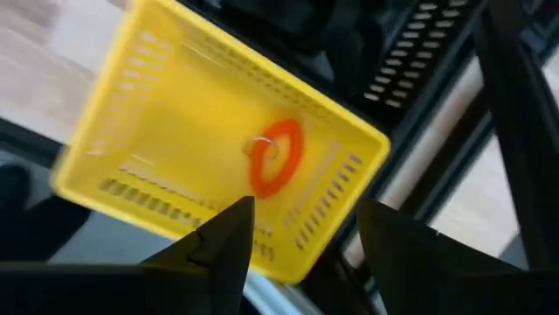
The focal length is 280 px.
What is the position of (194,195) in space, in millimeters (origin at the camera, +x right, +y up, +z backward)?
(-64, -28, -212)

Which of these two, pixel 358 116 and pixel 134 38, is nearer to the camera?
pixel 134 38

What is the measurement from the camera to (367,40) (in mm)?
189

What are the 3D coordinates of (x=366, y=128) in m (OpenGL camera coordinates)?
(0.050, 0.018, -0.164)

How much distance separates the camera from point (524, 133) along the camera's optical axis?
0.135 metres

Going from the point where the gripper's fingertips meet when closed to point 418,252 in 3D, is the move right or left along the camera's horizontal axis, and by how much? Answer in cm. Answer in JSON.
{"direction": "right", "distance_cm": 2.3}

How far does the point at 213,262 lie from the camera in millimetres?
61

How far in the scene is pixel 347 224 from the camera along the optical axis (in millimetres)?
232

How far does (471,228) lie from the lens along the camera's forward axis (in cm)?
27.0

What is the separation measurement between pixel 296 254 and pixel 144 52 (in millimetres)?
154

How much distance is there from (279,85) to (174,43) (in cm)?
7.1

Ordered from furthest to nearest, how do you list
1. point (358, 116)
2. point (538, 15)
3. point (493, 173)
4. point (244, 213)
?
point (493, 173) > point (538, 15) > point (358, 116) > point (244, 213)

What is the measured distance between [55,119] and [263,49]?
0.146 metres

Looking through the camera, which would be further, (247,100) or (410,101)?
(247,100)

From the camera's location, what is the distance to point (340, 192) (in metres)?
0.187

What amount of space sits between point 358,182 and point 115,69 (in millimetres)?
146

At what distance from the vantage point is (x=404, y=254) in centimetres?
7.3

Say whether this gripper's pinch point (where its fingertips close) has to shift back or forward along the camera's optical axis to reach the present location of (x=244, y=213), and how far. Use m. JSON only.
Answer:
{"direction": "back", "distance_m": 0.021}

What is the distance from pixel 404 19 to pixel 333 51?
59 mm

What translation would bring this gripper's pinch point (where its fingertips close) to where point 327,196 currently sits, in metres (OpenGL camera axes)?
(0.022, -0.007, -0.087)

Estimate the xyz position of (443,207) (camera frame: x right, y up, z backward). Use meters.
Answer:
(0.146, -0.044, -0.252)

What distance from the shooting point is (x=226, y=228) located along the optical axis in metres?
0.076

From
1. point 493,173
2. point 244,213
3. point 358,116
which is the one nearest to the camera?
point 244,213

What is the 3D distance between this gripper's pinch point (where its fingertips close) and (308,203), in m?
0.102

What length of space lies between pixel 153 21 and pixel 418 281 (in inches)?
6.16

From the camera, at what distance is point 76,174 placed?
149 millimetres
